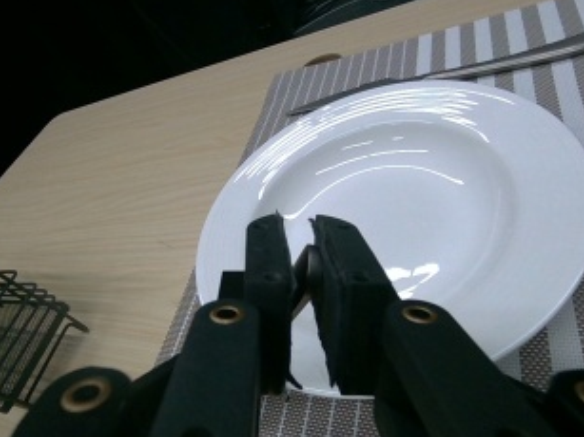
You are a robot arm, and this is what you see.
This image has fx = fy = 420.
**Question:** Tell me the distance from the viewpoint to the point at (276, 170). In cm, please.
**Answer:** 30 cm.

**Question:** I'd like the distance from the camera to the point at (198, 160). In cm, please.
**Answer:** It's 41 cm away.

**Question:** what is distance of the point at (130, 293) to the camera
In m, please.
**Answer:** 0.32 m, roughly.

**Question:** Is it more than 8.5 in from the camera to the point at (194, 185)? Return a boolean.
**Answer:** true

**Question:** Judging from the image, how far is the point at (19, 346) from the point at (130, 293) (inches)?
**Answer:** Just about 4 in.

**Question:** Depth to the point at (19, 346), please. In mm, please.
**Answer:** Its depth is about 330 mm.

